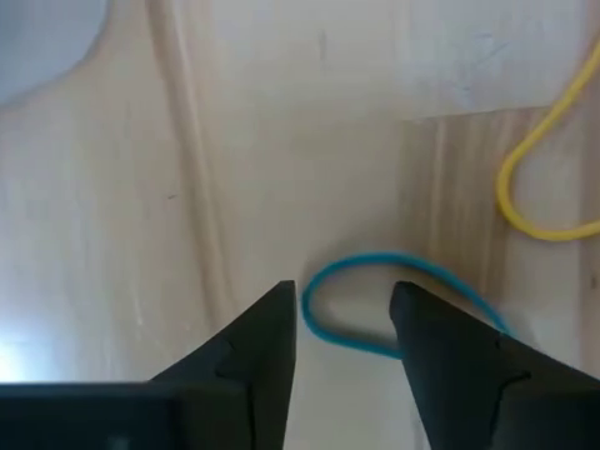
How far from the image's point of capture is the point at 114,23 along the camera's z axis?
10.1 centimetres

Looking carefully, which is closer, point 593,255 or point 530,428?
point 530,428

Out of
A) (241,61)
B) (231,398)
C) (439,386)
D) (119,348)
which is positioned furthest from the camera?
(119,348)

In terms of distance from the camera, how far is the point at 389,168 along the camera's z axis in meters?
0.098

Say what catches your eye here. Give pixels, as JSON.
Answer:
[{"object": "yellow band", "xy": [569, 188]}, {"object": "blue band", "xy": [348, 260]}]

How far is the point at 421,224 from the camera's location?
0.327ft

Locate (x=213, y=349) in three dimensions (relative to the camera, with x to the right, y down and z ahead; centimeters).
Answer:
(-1.5, 2.1, 6.8)

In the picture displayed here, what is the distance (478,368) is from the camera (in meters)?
0.063

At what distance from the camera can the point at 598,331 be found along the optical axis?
98mm

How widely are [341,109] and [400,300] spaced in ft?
0.161

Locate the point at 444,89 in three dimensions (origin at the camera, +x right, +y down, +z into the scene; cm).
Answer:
(3.4, -3.1, 9.3)

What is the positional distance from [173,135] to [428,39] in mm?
66

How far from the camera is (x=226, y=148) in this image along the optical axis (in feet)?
0.338

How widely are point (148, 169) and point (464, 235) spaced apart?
8.3cm

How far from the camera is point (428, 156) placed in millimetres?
96

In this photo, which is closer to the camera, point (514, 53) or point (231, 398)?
point (231, 398)

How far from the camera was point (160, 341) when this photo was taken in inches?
4.61

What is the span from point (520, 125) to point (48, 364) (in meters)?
0.147
